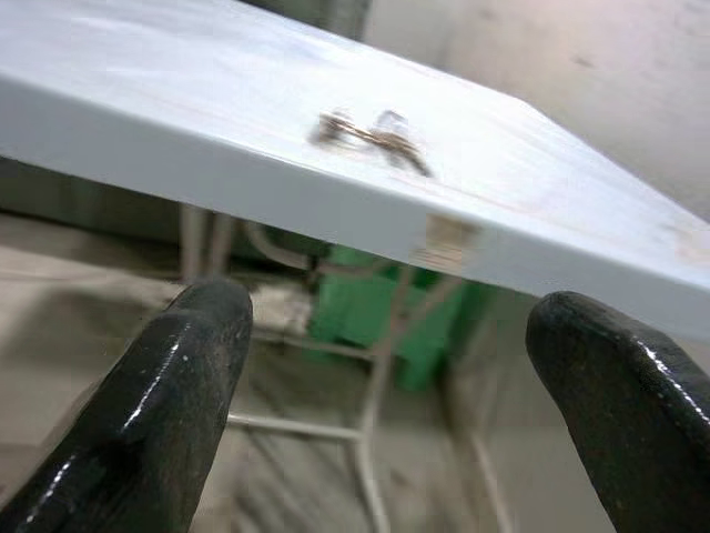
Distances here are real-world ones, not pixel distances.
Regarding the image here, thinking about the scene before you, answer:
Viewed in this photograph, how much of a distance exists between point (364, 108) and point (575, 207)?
0.196 metres

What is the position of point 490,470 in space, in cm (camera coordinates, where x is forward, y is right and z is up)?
(92.3, 27.5, -42.3)

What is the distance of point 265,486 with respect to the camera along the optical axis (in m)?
0.838

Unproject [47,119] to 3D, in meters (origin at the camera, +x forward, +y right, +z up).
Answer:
(0.214, -0.152, 0.072)

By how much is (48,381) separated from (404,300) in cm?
70.9

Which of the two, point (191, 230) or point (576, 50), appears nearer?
point (191, 230)

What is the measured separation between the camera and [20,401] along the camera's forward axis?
820 mm

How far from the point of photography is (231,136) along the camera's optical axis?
0.237 metres

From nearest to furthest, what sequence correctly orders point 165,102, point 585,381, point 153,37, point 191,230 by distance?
point 585,381, point 165,102, point 153,37, point 191,230

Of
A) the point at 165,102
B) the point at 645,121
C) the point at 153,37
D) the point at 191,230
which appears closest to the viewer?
the point at 165,102

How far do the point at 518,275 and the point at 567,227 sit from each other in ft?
0.201

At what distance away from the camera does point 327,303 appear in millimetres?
1046

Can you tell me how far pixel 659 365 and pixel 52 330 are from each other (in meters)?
1.125

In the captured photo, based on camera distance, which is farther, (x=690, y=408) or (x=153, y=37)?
(x=153, y=37)

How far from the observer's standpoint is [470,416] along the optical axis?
3.404ft

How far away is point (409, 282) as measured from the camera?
2.648ft

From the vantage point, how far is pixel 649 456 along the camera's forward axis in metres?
0.064

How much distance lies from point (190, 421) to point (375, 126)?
0.314m

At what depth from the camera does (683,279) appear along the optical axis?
299mm

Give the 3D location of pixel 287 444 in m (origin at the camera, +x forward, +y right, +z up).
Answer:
(0.914, -0.146, -0.365)

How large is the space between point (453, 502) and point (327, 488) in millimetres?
270

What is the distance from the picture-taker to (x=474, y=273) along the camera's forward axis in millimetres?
273

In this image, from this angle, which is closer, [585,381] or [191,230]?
[585,381]
